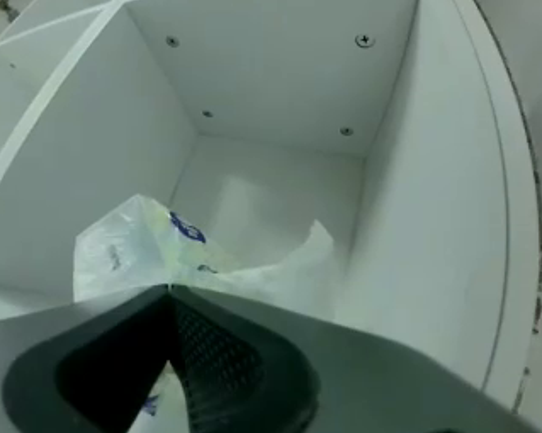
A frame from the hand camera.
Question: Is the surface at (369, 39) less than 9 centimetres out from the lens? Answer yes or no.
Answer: No

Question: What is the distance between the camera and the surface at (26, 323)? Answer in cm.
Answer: 5.5

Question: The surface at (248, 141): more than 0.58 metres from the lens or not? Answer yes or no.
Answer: No

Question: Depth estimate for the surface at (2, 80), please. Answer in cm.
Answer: 28.0

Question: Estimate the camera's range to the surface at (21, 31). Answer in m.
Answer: 0.276

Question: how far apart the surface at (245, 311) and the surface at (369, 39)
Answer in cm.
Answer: 21.4

